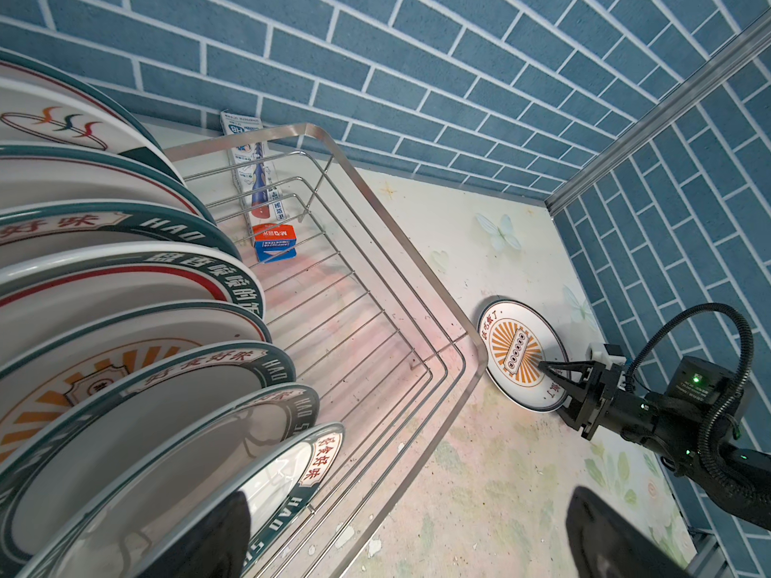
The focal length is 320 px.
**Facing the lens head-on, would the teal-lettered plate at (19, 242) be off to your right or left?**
right

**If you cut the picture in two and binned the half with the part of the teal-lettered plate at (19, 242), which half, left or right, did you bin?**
left

